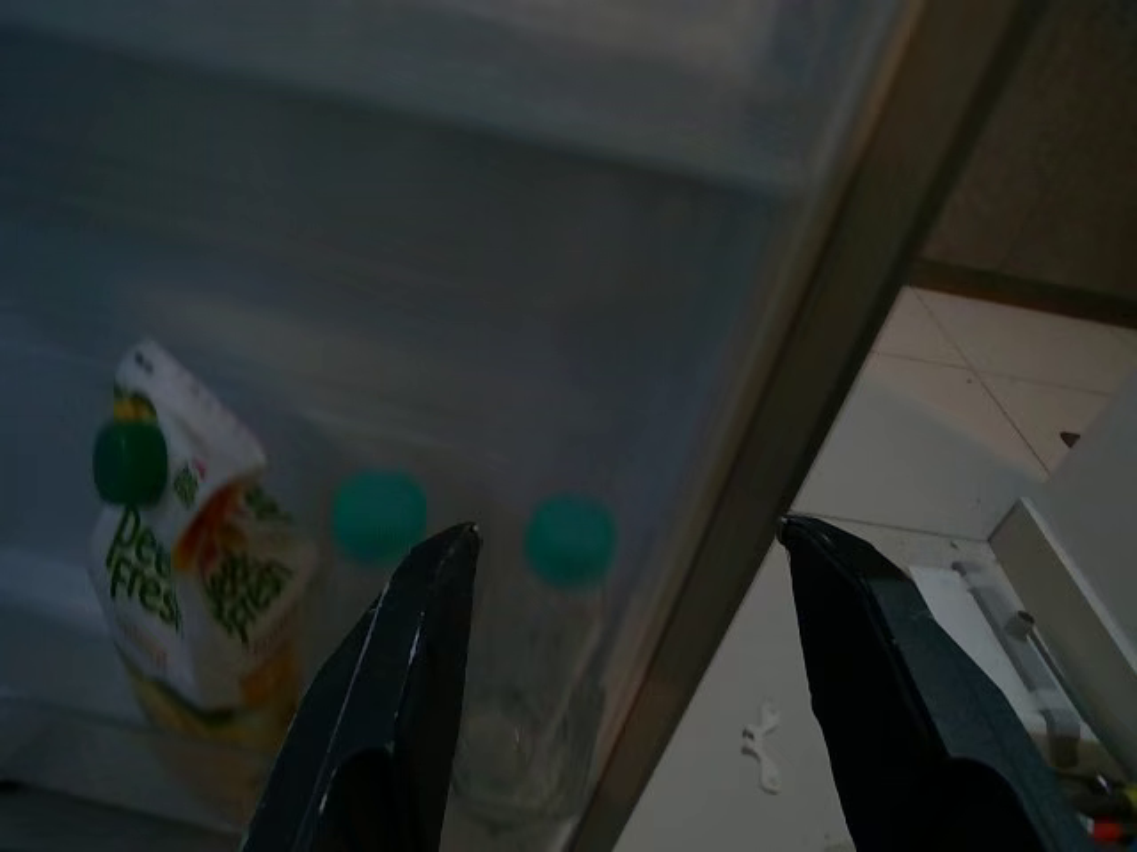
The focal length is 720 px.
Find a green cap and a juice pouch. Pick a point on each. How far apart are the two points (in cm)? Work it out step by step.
Green cap: at (128, 465), depth ≈ 21.2 cm
Juice pouch: at (203, 568), depth ≈ 22.4 cm
Difference across the image ≈ 3.7 cm
Depth difference = 22.4 - 21.2 = 1.2 cm
Distance = √(difference across the image² + depth difference²) = √(3.7² + 1.2²) = 3.9 cm
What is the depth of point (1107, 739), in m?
0.806
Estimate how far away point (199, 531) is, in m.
0.216
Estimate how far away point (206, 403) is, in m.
0.226
